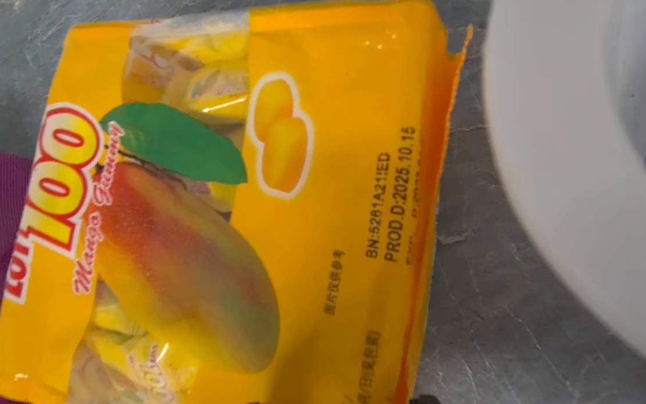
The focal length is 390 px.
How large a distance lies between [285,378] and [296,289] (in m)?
0.022

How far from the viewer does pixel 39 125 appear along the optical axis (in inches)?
9.98

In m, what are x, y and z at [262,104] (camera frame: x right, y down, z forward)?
(-0.019, -0.028, 0.123)

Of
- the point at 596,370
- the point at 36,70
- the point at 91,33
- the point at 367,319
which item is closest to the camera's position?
the point at 367,319

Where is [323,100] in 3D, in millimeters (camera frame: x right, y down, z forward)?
(0, -27, 114)

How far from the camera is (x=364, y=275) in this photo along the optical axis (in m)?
0.101

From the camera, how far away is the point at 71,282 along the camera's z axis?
140 millimetres

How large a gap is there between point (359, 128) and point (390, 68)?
0.018 meters

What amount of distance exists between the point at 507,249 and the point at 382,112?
7.5cm

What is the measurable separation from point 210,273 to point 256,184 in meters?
0.029

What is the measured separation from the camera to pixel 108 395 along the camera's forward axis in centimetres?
12.9

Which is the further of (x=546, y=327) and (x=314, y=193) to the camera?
(x=546, y=327)

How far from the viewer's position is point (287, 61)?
119 mm

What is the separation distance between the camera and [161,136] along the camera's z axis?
137mm

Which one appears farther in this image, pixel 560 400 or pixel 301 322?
pixel 560 400

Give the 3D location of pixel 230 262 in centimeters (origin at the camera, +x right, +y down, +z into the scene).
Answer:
(-2.8, 1.7, 11.9)

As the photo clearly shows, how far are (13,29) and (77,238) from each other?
0.226 m

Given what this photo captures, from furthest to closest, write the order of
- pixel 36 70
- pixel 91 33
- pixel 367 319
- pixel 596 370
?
1. pixel 36 70
2. pixel 91 33
3. pixel 596 370
4. pixel 367 319

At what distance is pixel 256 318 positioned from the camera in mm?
112

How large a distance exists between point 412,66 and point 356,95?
0.017 m

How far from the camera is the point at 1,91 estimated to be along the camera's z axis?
274 millimetres

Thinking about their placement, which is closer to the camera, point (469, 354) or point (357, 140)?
point (357, 140)

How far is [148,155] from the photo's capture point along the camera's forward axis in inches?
5.40
